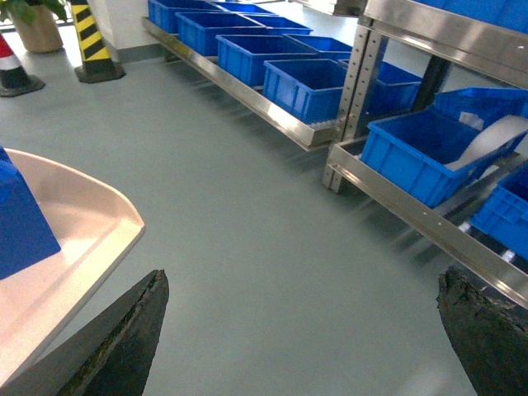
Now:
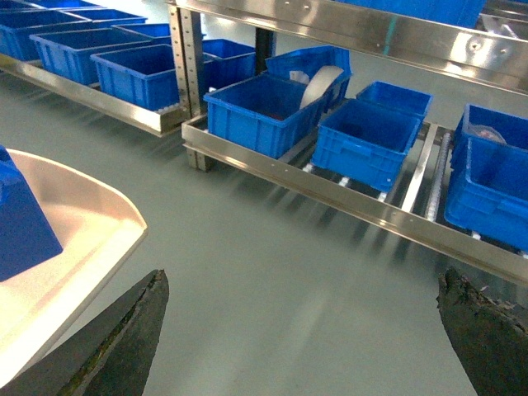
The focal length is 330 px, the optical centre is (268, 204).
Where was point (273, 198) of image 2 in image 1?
[403, 241]
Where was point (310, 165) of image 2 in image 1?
[467, 224]
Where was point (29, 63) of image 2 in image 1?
[206, 58]
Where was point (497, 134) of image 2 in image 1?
out of view
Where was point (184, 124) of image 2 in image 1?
[336, 145]
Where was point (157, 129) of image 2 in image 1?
[306, 143]
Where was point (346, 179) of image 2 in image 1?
[510, 253]
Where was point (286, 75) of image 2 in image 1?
[456, 115]
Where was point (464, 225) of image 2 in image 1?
out of view
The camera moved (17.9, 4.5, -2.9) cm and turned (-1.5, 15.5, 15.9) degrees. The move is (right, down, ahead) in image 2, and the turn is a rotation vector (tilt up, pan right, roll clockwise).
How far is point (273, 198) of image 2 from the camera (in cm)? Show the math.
In image 1: (403, 241)
Lens distortion: small
Corrected for the turn = (403, 241) rotated by (1.5, -15.5, -15.9) degrees = (311, 206)
Parallax in x = 311 - 273 = 38 px
Pixels from centre = 311 - 268 = 43 px
Depth = (focal length * move right - pixels from centre * move ahead) / parallax = (330 * 17.9 - 43 * (-2.9)) / 38 = (5907 - (-124.7)) / 38 = 6031.7 / 38 = 158.7 cm
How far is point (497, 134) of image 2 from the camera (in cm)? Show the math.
In image 1: out of view, so can't triangulate
Depth by eye ~ 138.6 cm
